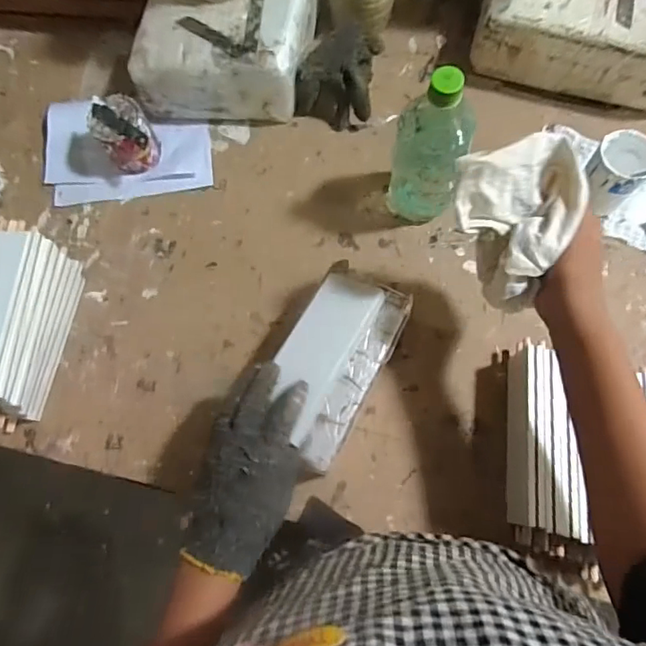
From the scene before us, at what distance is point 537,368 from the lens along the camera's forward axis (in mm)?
515

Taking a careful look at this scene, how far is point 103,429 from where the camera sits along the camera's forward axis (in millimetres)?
562

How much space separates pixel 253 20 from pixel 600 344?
0.537 m

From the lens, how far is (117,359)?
0.590 m

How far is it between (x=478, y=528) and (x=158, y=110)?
634 mm

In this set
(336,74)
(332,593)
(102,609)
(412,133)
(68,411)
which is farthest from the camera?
(102,609)

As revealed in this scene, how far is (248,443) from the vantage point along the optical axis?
43.0 cm

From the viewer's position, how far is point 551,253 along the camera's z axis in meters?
0.405

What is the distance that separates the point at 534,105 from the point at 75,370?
2.238 feet

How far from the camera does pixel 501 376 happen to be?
1.900 feet

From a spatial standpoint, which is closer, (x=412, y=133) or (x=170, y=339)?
(x=412, y=133)

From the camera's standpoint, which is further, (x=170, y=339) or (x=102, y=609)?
(x=102, y=609)

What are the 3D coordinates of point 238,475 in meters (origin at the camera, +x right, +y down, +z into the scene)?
(-0.070, 0.126, 0.420)

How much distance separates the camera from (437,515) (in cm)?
53.4

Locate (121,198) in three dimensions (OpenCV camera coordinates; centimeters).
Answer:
(-26.1, -16.0, 65.7)

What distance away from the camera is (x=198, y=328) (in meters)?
0.598

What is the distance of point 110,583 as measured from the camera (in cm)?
125.6

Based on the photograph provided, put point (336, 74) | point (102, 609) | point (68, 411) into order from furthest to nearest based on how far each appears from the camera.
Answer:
point (102, 609) > point (336, 74) > point (68, 411)

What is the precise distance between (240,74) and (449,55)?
307mm

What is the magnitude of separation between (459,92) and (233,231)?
1.018 ft

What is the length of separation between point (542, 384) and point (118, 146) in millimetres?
550

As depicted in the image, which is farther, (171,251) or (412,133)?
(171,251)

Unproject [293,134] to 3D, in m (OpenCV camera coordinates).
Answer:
(-0.040, -0.254, 0.685)
